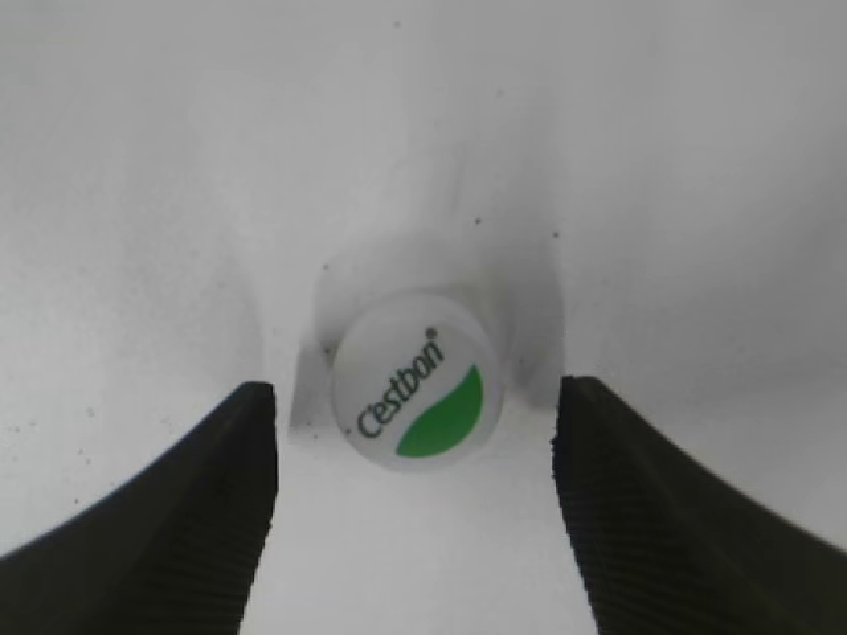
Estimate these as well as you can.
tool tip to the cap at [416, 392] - 17 millimetres
